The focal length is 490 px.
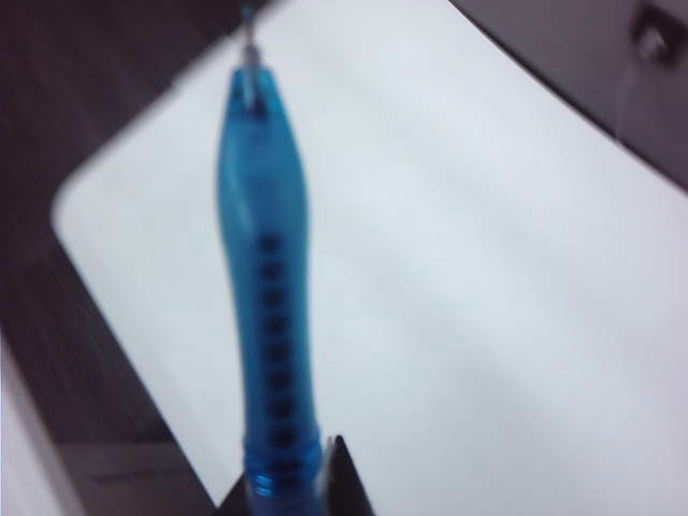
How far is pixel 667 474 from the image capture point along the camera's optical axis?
1.093 ft

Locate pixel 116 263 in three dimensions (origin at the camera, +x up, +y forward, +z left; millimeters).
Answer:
(-7, 490, 233)

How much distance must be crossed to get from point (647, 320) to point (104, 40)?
1663 mm

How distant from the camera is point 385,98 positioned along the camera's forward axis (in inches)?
18.83

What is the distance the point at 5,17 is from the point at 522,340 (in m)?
2.044

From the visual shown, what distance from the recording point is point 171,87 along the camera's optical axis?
54.60 inches

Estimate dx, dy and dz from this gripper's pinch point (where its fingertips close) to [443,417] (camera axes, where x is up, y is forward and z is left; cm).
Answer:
(-8.8, 28.3, -8.1)

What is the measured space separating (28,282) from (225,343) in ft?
3.801

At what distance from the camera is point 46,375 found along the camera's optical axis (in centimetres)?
123.4

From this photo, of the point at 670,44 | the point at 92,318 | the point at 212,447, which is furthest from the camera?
the point at 92,318

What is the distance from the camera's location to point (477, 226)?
1.374 feet

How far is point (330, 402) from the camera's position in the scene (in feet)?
1.322

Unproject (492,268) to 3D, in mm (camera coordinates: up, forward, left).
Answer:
(-10, 405, -118)

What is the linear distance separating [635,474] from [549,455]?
0.056 meters

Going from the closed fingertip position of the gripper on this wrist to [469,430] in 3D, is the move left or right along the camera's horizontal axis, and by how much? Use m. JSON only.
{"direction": "right", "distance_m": 0.099}

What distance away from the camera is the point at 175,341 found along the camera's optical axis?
452mm

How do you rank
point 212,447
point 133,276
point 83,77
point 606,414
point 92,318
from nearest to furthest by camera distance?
point 606,414 → point 212,447 → point 133,276 → point 92,318 → point 83,77

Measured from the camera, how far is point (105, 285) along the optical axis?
48.6cm

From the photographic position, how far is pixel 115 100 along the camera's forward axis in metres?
1.425

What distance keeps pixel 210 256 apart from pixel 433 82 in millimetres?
272

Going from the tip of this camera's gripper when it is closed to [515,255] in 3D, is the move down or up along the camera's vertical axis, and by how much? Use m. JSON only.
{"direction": "up", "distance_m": 0.038}

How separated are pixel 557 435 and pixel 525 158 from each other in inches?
8.87

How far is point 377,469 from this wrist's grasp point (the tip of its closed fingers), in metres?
0.312

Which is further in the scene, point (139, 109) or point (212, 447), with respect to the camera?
point (139, 109)

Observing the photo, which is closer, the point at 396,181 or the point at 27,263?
the point at 396,181

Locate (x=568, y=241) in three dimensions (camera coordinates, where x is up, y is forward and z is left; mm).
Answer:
(12, 395, -176)

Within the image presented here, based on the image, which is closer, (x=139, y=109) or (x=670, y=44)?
(x=670, y=44)
